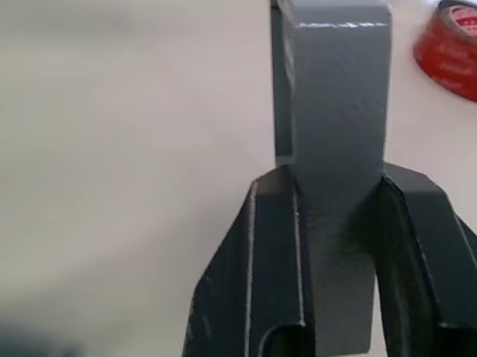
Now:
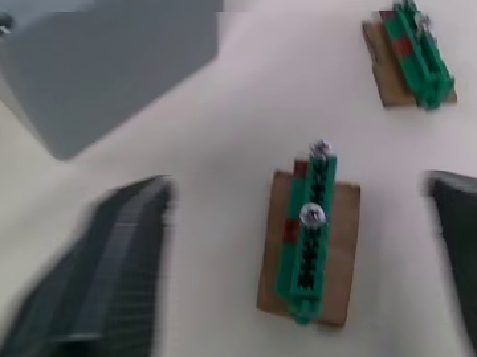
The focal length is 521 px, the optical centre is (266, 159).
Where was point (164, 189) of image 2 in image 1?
on the gripper
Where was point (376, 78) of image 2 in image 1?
out of view
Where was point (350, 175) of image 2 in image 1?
out of view
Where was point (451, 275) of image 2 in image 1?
on the gripper
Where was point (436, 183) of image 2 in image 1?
on the gripper
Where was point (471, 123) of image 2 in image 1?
out of view
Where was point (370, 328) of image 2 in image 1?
out of view
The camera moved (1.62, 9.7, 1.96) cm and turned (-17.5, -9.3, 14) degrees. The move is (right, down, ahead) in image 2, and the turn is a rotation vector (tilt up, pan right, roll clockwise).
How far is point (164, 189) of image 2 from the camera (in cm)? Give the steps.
Match in image 1: it moves with the camera, so can't triangulate
Depth by eye ≈ 10.8 cm
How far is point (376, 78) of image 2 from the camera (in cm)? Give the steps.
Match in image 1: out of view, so can't triangulate
Depth by eye ≈ 18.6 cm
